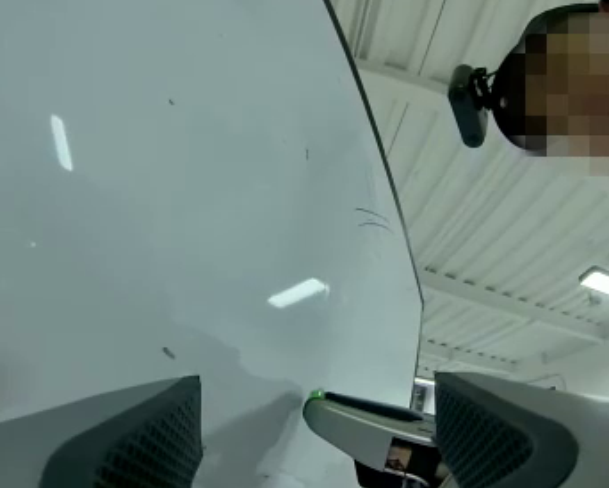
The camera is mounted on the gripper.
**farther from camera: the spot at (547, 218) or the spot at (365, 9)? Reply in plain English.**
I think the spot at (547, 218).

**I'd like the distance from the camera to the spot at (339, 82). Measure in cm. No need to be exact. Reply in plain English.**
It's 35 cm away.

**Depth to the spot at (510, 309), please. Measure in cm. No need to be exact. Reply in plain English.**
Maybe 245 cm.

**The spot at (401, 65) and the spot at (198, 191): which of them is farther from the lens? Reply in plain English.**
I think the spot at (401, 65).

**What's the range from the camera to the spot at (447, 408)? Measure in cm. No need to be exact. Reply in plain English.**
Estimated at 7 cm.

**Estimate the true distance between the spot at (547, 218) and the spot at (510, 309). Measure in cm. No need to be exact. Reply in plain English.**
Roughly 128 cm in a straight line.

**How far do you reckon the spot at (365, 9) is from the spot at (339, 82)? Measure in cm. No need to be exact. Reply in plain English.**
My estimate is 133 cm.

